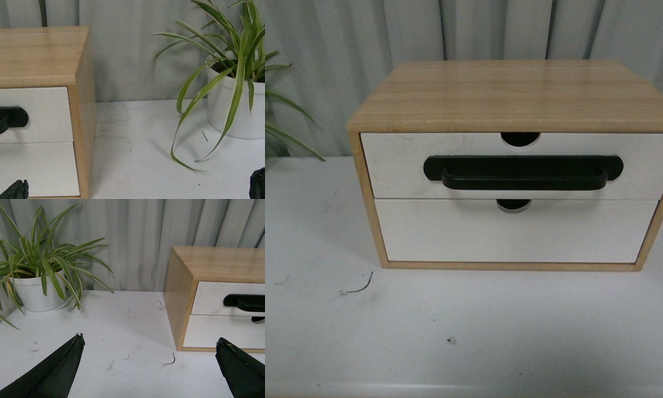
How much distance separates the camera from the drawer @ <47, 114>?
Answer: 33.7 cm
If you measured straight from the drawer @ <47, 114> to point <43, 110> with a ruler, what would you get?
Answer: 0.8 cm
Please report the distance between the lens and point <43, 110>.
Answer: 33.3 cm
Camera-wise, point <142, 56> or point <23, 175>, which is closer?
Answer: point <23, 175>
